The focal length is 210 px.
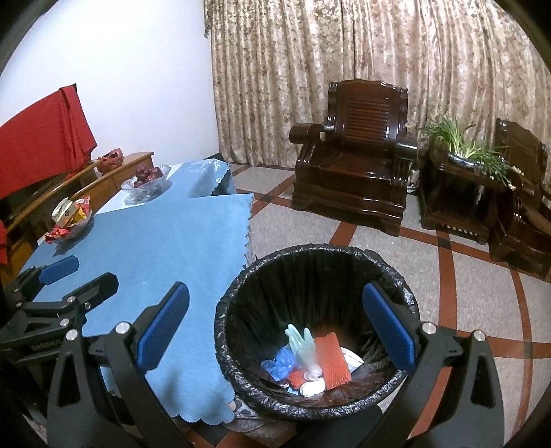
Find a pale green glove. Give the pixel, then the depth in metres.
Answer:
(303,342), 0.443 metres

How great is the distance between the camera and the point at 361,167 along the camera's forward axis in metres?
1.312

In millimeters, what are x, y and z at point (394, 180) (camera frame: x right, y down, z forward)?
(702, -275, 1098)

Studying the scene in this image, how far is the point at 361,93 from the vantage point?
141.7cm

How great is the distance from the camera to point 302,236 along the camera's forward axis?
1.318 meters

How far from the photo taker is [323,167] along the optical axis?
4.292 feet

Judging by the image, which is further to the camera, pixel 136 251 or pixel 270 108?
pixel 270 108

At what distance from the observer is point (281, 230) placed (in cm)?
139.3

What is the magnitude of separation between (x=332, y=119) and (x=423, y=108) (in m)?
0.838

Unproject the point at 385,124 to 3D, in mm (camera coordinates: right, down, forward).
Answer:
(887, -824, 1406)

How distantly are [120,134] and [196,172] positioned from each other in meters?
1.252

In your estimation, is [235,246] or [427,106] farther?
[427,106]

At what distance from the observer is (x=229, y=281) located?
0.422 m

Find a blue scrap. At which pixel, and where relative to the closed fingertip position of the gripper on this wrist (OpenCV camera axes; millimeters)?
(279, 361), offset (4, 255, 260)

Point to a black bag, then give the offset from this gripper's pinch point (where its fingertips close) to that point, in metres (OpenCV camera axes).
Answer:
(241, 296), offset (-0.066, 0.093, 0.243)

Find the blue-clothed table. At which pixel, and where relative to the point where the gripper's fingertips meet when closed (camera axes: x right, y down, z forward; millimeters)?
(165, 248), offset (-308, 24, 395)

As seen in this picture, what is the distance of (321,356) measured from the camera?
40.9 cm

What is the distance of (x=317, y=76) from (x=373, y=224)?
4.801 feet

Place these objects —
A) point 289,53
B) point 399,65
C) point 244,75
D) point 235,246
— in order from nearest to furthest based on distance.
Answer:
1. point 235,246
2. point 399,65
3. point 289,53
4. point 244,75

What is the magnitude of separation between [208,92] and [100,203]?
6.256 ft

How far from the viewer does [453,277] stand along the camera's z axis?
0.856 metres
